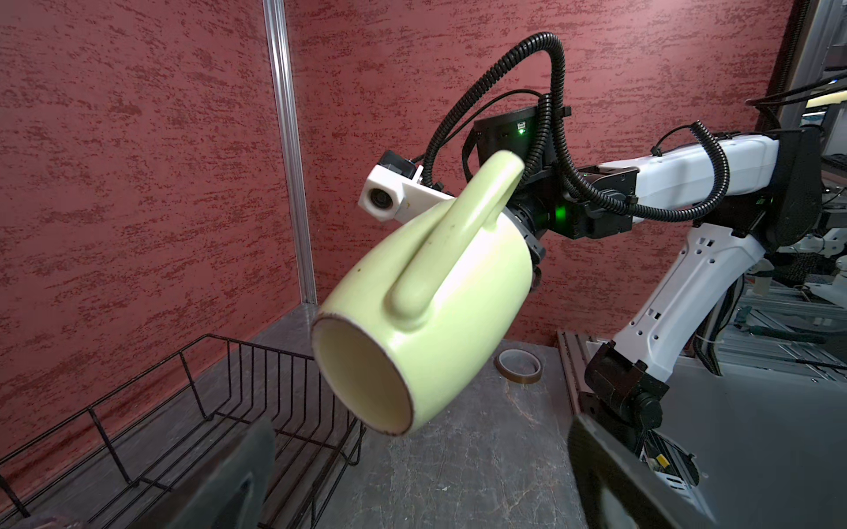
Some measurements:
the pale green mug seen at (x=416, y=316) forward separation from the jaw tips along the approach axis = 2.9cm.
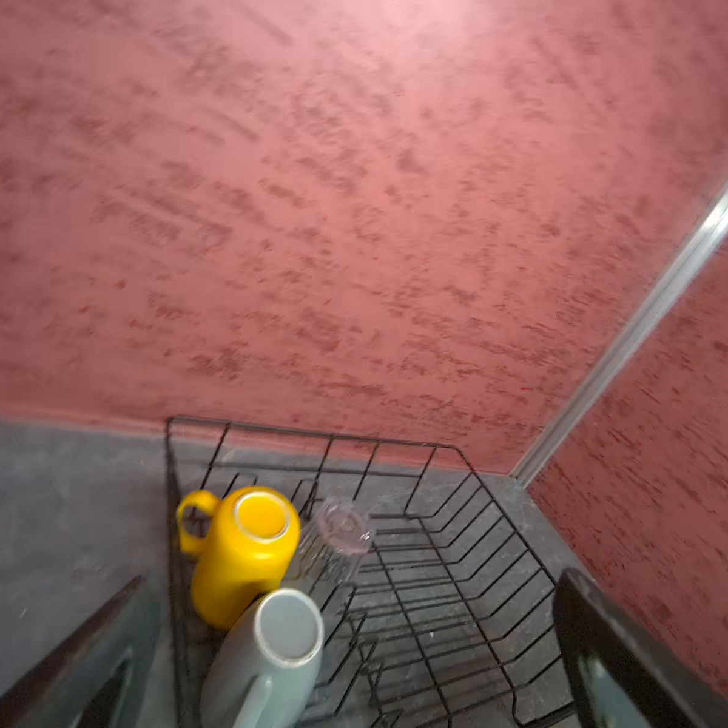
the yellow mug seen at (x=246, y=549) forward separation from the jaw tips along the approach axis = 17.5cm.
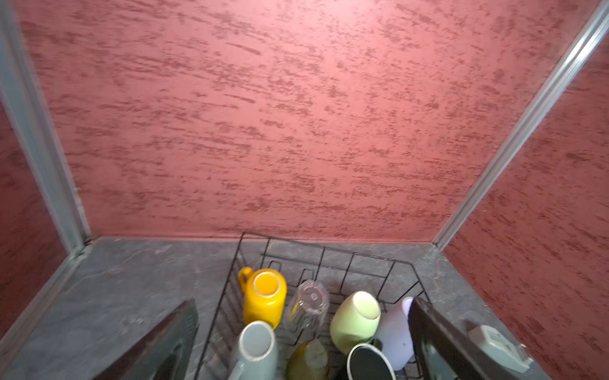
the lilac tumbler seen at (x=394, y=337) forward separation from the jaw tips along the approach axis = 18.6cm.
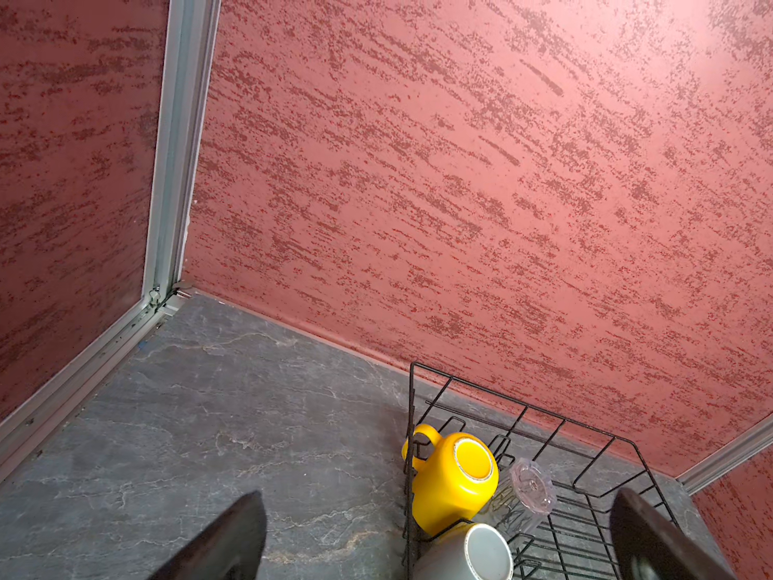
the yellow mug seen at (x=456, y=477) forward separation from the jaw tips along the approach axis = 20.1cm.
